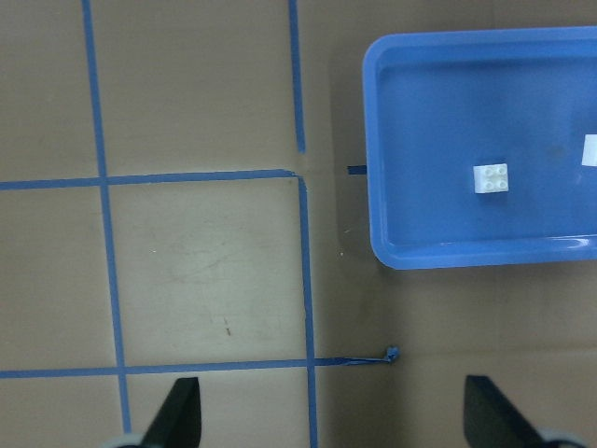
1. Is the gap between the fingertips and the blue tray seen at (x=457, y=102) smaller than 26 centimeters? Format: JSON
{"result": false}
